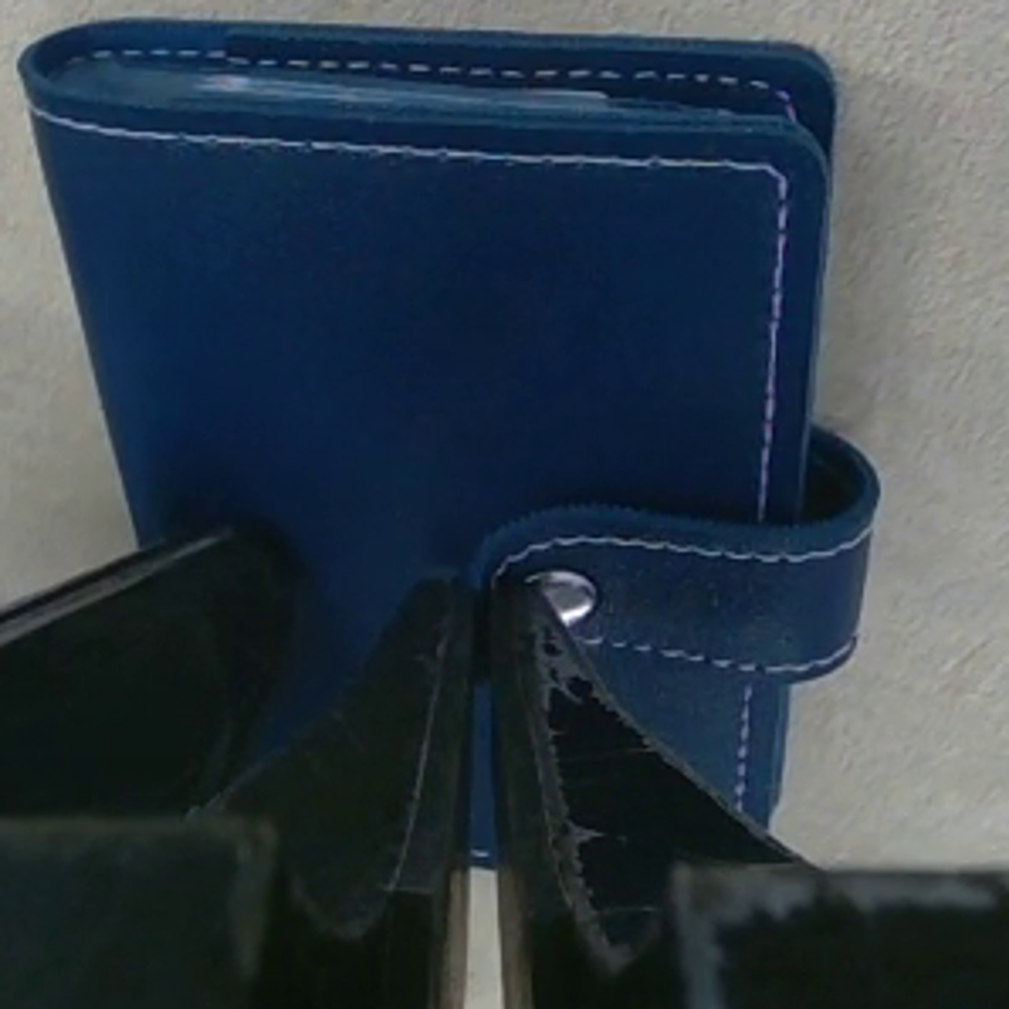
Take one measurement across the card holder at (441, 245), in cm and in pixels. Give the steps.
Physical size ≈ 7.6 cm
Edges: (103, 406), (827, 435)
Apparent size = √((827 - 103)² + (435 - 406)²) = 725 px
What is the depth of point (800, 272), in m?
0.128
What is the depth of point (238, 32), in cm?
14.1
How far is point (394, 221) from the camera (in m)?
0.135
